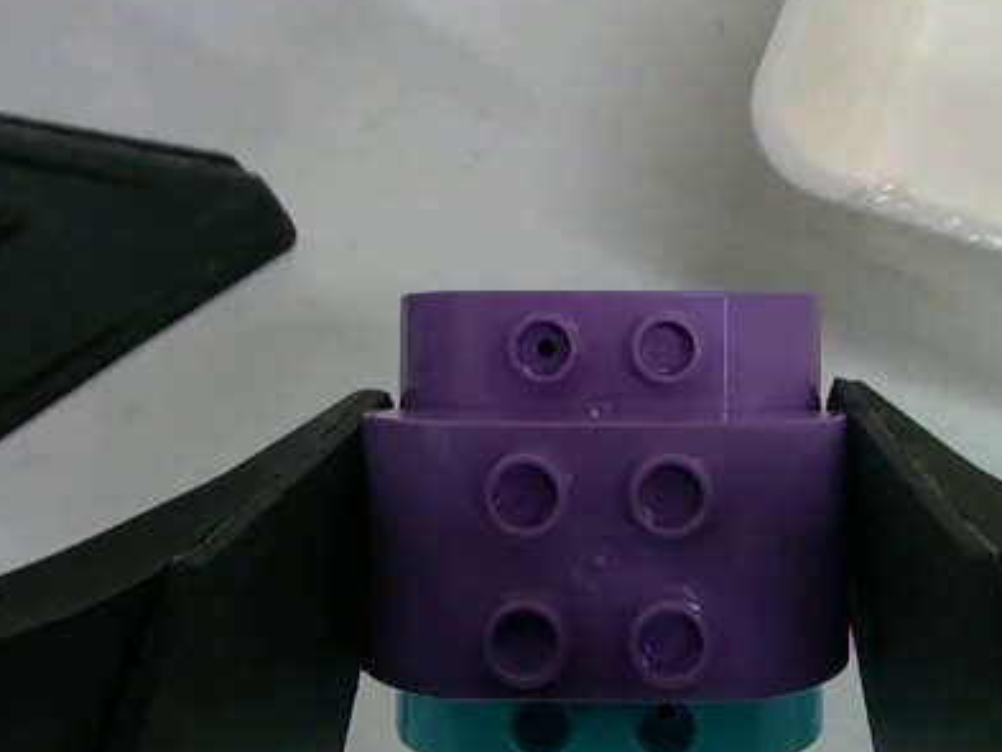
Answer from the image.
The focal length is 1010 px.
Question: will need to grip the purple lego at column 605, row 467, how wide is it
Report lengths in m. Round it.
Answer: 0.06

